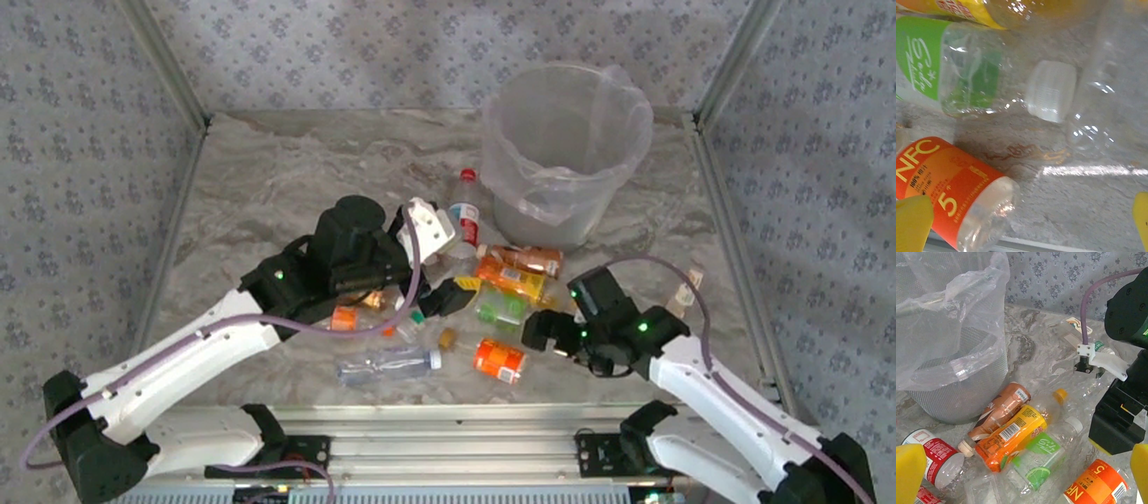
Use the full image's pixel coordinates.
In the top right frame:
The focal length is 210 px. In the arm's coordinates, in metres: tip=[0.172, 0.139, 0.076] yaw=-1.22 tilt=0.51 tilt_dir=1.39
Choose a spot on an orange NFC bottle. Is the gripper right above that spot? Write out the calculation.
Orange NFC bottle: at (945, 189)
Where the gripper would land: (1070, 158)
Error right in the image ≈ -0.066 m
Error up in the image ≈ -0.011 m
Image right, in the arm's axes = (cos(yaw), sin(yaw)) = (cos(-1.22), sin(-1.22)) = (0.344, -0.939)
Image up, in the arm's axes = (-sin(yaw), cos(yaw)) = (0.939, 0.344)
Move = error right * image right + error up * image up = -0.066 * (0.344, -0.939) + (-0.011) * (0.939, 0.344) = (-0.033, 0.058) m
New position = tip + move = (0.172, 0.139) + (-0.033, 0.058) = (0.139, 0.197) m
Length of the move = sqrt((-0.033)^2 + 0.058^2) = 0.067 m
Lined up (within 0.02 m)? 0.067 >= 0.02, so no
